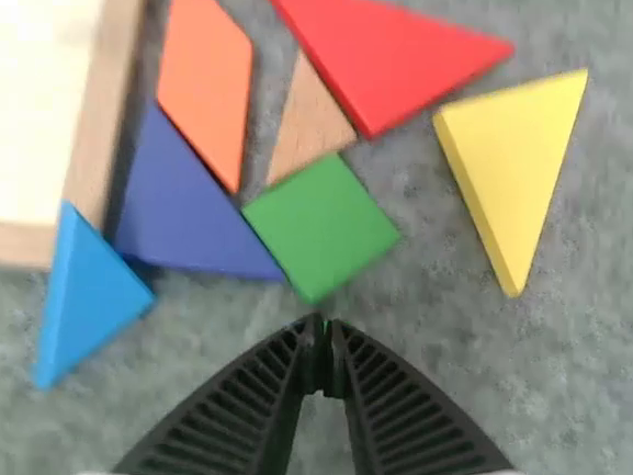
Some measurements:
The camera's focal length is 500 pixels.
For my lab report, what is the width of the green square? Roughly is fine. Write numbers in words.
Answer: Four centimetres.
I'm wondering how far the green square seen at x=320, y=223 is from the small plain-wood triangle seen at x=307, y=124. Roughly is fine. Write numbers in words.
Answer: Three centimetres.
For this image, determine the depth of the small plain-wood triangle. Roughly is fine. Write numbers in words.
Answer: Fifteen centimetres.
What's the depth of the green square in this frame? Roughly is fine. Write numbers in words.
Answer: Fifteen centimetres.
